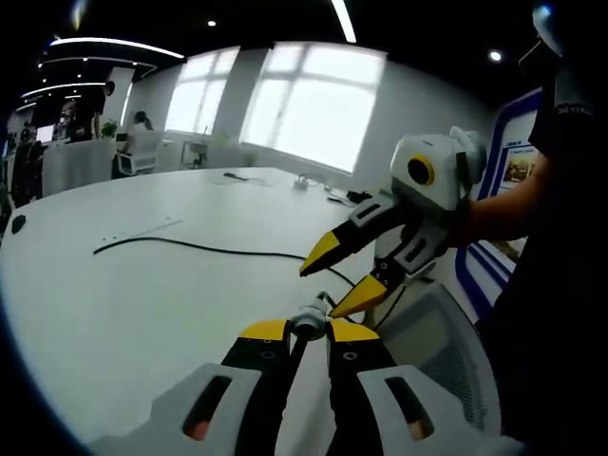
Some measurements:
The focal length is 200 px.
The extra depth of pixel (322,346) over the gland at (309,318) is 8 inches.
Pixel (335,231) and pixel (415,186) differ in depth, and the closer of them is pixel (415,186).
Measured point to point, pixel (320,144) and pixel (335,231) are 95 inches apart.
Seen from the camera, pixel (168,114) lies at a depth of 126 inches.
